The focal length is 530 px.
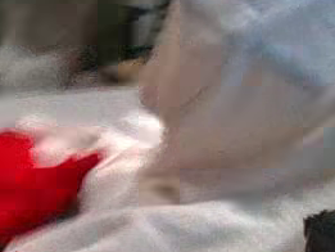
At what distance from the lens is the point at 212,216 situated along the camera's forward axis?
0.840ft

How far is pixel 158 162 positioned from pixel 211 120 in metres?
0.046

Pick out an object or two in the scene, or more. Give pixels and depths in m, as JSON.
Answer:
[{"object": "white garment", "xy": [251, 138], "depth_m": 0.261}]

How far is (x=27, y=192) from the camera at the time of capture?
0.370m

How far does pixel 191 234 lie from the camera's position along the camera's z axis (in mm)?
255

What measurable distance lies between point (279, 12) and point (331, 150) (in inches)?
2.62

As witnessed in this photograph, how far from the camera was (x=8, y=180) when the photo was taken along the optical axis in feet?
1.218

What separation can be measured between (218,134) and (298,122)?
42 mm

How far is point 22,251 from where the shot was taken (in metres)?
0.290

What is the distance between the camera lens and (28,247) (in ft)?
0.956

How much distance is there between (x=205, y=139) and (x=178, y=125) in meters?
0.019

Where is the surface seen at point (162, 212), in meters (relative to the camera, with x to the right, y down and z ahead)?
(-0.003, 0.045, 0.264)

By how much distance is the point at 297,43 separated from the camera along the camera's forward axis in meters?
0.244

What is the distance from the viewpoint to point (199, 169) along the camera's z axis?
0.283m

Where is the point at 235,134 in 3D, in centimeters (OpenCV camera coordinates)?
(3.3, 0.5, 26.6)
